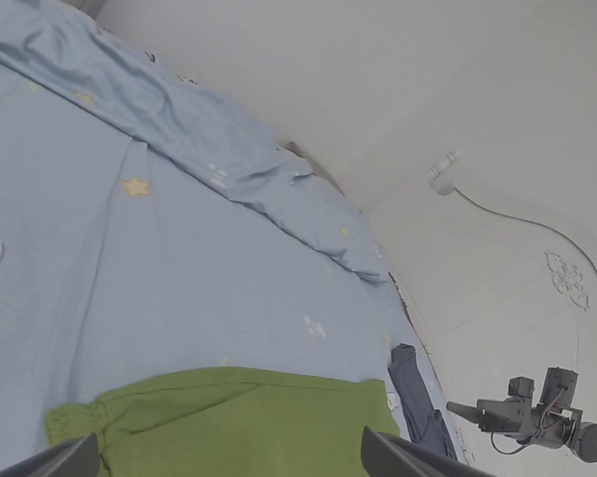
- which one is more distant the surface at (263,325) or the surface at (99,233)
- The surface at (263,325)
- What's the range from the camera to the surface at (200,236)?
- About 32.8 cm
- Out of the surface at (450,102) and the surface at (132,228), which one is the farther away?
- The surface at (450,102)
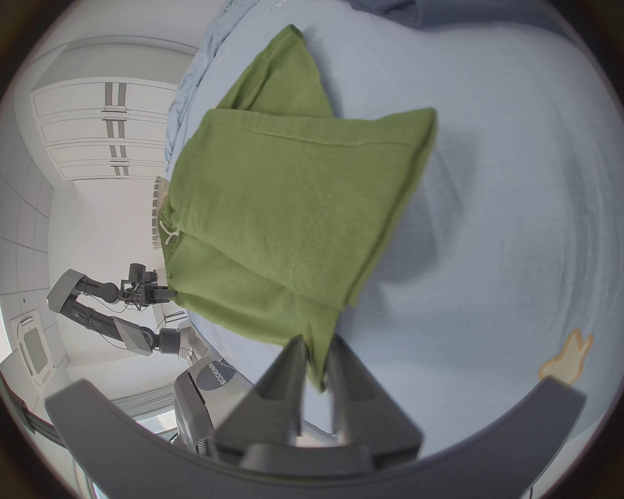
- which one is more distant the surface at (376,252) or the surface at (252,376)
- The surface at (252,376)
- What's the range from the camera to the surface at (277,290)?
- About 10.7 cm
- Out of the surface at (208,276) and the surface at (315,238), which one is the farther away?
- The surface at (208,276)
